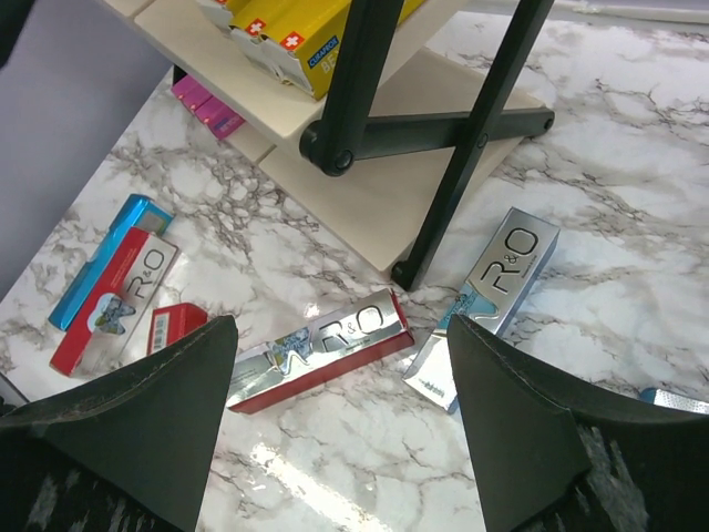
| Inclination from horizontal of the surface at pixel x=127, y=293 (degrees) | 86 |
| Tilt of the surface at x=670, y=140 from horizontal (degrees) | 0 |
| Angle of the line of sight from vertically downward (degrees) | 30 |
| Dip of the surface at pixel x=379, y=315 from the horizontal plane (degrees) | 2 |
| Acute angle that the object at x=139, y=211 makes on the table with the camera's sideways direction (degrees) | 58 |
